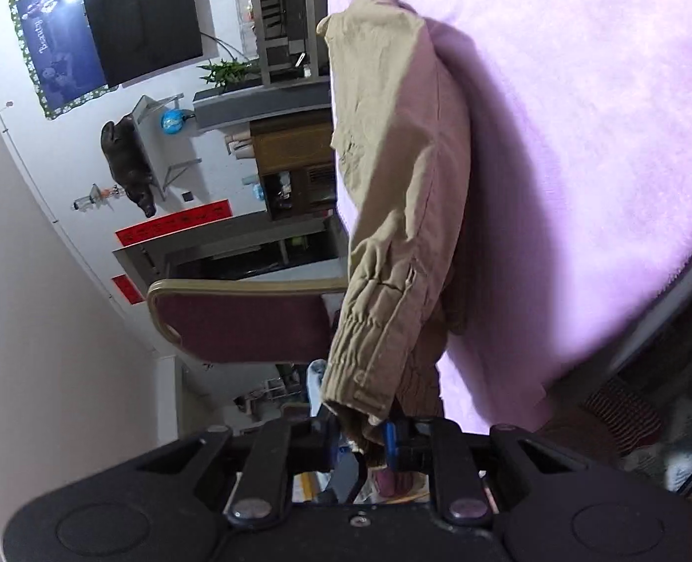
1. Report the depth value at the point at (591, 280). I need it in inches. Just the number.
5.4
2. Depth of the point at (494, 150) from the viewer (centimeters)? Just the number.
19.3
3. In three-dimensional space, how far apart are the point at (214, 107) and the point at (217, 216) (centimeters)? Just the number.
115.7
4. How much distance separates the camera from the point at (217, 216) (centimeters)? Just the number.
317.4
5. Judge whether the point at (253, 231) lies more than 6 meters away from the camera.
no
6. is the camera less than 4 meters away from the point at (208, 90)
yes
